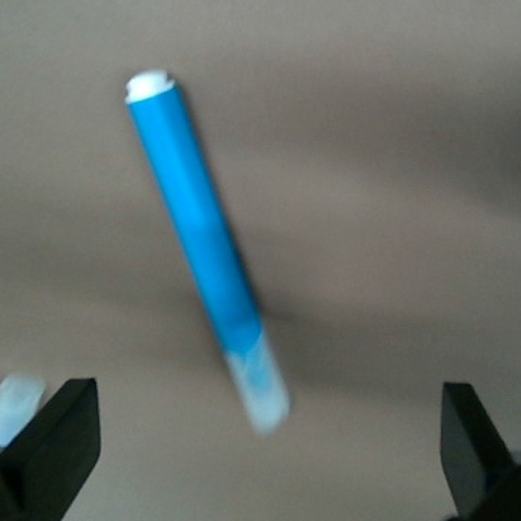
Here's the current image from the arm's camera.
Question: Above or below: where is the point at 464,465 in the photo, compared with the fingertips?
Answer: below

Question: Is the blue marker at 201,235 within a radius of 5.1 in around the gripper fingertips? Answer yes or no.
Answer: yes

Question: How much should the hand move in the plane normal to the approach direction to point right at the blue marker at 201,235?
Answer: 1.0 in to the left / 1.6 in up

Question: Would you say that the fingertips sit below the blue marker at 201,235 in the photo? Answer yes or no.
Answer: yes

